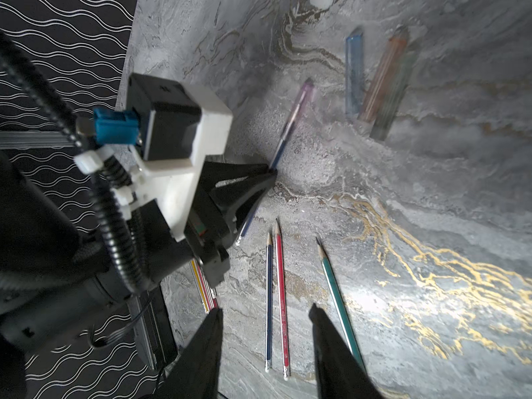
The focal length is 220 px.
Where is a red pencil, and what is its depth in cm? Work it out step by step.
Position in the image: (278, 236)
Endpoints: (277, 219), (287, 379)
Span in the image = √((287 - 277)² + (379 - 219)²) = 160 px
True span ≈ 18.5 cm
Distance = focal length × true span / span in the image = 220 × 18.5 / 160 = 25.4 cm
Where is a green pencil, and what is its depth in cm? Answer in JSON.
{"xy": [327, 270], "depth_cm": 19.5}
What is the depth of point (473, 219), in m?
0.126
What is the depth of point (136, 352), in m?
0.717
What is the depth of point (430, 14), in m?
0.125
